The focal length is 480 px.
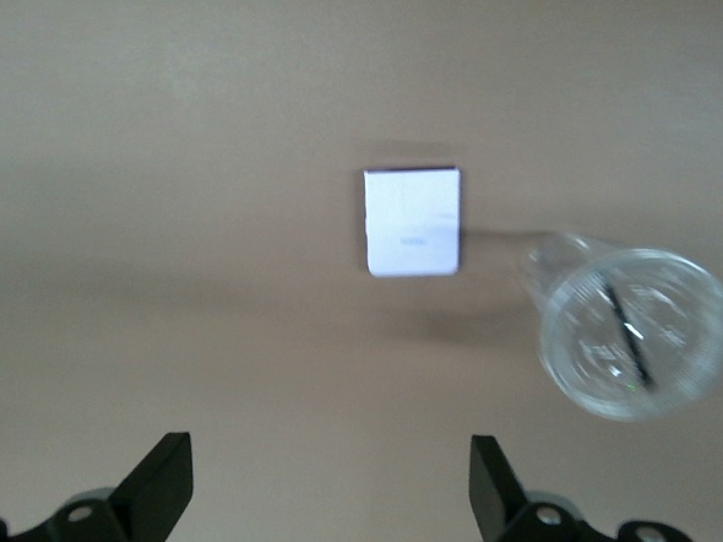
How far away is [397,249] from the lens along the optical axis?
39.8 centimetres

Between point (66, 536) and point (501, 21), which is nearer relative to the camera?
point (66, 536)

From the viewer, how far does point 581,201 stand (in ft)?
1.236

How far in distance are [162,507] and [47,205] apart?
38.9 cm

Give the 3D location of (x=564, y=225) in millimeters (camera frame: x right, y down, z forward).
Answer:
(165, -37, 384)

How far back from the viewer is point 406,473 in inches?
18.45

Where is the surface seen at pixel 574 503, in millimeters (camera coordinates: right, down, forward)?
(210, 230, 461)

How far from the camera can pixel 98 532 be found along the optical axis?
3.96 inches

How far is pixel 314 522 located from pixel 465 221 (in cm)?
35.3

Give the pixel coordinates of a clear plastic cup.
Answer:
(628, 334)

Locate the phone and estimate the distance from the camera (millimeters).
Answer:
[411, 221], 391 millimeters

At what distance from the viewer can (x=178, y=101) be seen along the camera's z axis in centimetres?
38.4

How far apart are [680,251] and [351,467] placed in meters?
0.357

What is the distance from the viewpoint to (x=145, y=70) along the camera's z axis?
14.94 inches

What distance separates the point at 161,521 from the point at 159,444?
2.1 cm

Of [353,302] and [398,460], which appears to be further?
[398,460]

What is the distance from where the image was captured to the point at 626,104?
35.3cm

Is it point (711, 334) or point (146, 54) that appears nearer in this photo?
point (711, 334)

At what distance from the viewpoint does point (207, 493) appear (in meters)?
0.500
